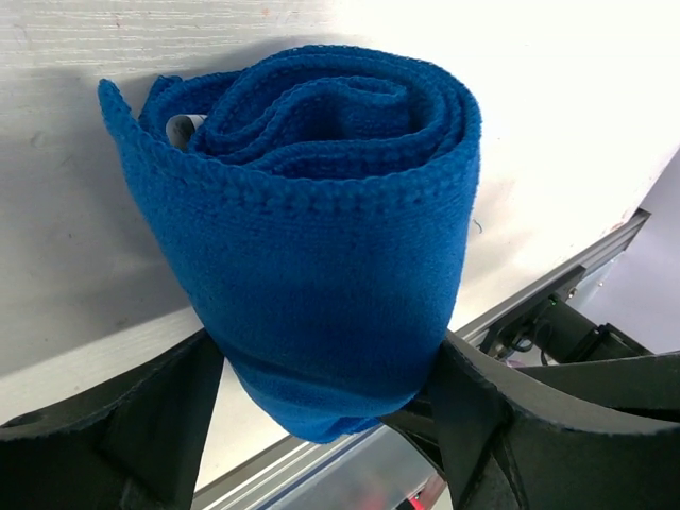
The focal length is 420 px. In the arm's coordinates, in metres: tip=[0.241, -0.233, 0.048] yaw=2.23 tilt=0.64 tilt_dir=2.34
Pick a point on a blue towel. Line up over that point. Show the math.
Blue towel: at (308, 218)
Going straight down, the gripper lands at: (324, 326)
Error right in the image ≈ -0.018 m
Error up in the image ≈ 0.075 m
Image right, in the arm's axes = (cos(yaw), sin(yaw)) = (cos(2.23), sin(2.23)) = (-0.612, 0.790)
Image up, in the arm's axes = (-sin(yaw), cos(yaw)) = (-0.790, -0.612)
Move = error right × image right + error up × image up = -0.018 × (-0.612, 0.790) + 0.075 × (-0.790, -0.612) = (-0.048, -0.060) m
New position = tip + move = (0.241, -0.233) + (-0.048, -0.060) = (0.193, -0.293) m
Distance to move = √((-0.048)² + (-0.060)²) = 0.077 m
Lined up before the move (within 0.02 m)? 0.077 ≥ 0.02, so no
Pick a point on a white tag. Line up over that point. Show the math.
White tag: at (181, 126)
Going straight down, the gripper lands at: (324, 326)
Error right in the image ≈ -0.023 m
Error up in the image ≈ 0.072 m
Image right, in the arm's axes = (cos(yaw), sin(yaw)) = (cos(2.23), sin(2.23)) = (-0.612, 0.790)
Image up, in the arm's axes = (-sin(yaw), cos(yaw)) = (-0.790, -0.612)
Move = error right × image right + error up × image up = -0.023 × (-0.612, 0.790) + 0.072 × (-0.790, -0.612) = (-0.043, -0.062) m
New position = tip + move = (0.241, -0.233) + (-0.043, -0.062) = (0.198, -0.295) m
Distance to move = √((-0.043)² + (-0.062)²) = 0.075 m
Lined up before the move (within 0.02 m)? 0.075 ≥ 0.02, so no
